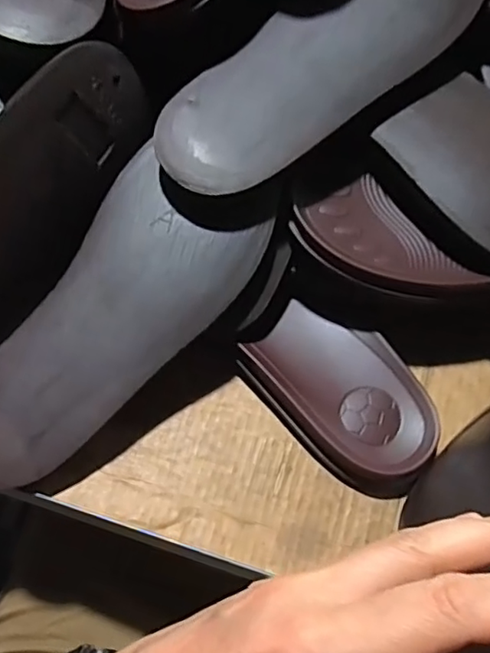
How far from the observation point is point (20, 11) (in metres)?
0.337

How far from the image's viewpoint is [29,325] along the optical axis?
35.1cm

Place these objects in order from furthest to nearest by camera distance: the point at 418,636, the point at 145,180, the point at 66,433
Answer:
the point at 145,180
the point at 66,433
the point at 418,636

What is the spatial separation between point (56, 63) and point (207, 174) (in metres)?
0.102

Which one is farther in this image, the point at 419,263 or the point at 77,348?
the point at 419,263

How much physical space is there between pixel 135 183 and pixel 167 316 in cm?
8.7

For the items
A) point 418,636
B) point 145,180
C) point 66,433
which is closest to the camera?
point 418,636

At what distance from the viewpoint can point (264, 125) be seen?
367 millimetres

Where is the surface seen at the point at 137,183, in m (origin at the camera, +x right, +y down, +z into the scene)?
(-0.069, -0.087, 0.371)

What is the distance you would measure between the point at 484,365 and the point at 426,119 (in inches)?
6.46

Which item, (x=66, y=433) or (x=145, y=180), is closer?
(x=66, y=433)

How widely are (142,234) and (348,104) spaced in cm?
14.5

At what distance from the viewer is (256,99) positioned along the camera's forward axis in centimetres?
37.2

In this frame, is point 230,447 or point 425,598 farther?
point 230,447

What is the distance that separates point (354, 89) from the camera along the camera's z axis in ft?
1.247

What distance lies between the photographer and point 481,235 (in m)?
0.382

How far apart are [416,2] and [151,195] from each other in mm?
199

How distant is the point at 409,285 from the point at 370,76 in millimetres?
127

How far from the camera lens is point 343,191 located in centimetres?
40.1

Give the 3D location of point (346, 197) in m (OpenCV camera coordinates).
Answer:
(0.062, -0.080, 0.401)

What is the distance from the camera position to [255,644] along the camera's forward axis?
157mm

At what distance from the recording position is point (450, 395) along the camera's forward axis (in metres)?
0.401

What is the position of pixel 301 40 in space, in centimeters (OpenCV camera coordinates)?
(3.1, -17.1, 38.9)
